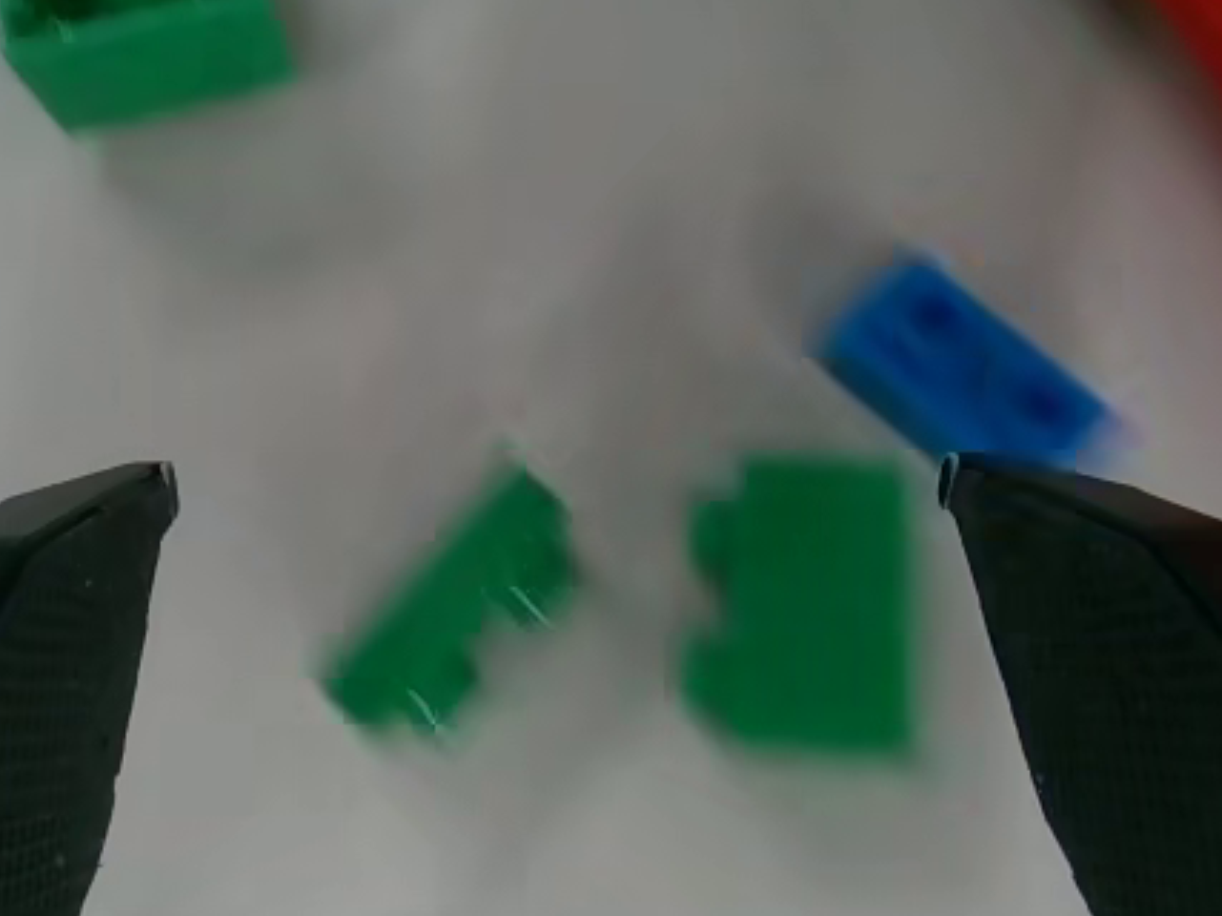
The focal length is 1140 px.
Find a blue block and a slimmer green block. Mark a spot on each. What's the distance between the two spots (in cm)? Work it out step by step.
Blue block: pixel (957, 364), depth ≈ 13.7 cm
Slimmer green block: pixel (453, 593), depth ≈ 12.9 cm
Offset across the image ≈ 6.6 cm
Depth offset = 13.7 - 12.9 = 0.8 cm
Distance = √(offset across the image² + depth offset²) = √(6.6² + 0.8²) = 6.6 cm
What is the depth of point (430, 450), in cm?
15.3
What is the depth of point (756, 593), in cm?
13.0
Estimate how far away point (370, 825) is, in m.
0.14
